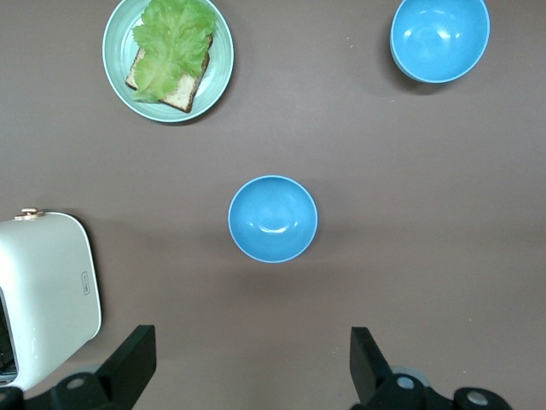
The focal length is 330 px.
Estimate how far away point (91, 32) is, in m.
0.52
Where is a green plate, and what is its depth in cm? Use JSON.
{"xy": [120, 47], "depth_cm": 51.8}
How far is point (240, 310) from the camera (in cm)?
58.0
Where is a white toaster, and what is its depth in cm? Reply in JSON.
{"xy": [49, 313], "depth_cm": 45.6}
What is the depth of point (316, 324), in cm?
57.8
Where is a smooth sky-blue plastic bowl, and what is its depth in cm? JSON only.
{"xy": [271, 215], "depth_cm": 53.8}
